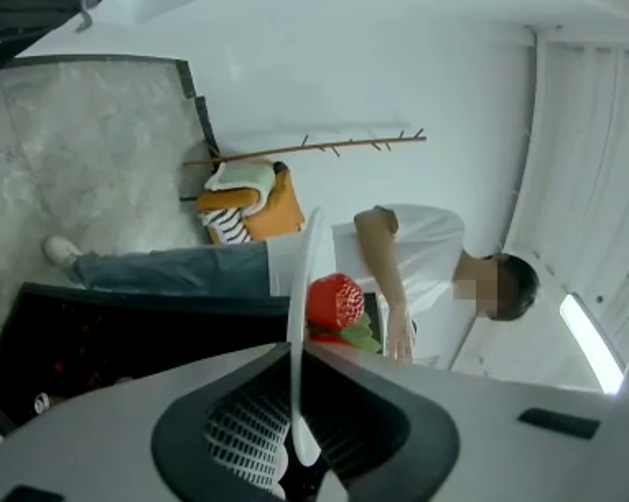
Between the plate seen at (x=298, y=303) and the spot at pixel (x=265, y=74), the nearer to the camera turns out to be the plate seen at (x=298, y=303).
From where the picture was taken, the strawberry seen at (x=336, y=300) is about 131 millimeters away.
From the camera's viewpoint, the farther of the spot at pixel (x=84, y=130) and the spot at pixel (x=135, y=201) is the spot at pixel (x=135, y=201).
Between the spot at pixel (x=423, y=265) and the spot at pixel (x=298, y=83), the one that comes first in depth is the spot at pixel (x=423, y=265).
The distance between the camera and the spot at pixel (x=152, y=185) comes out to 1152 millimeters.
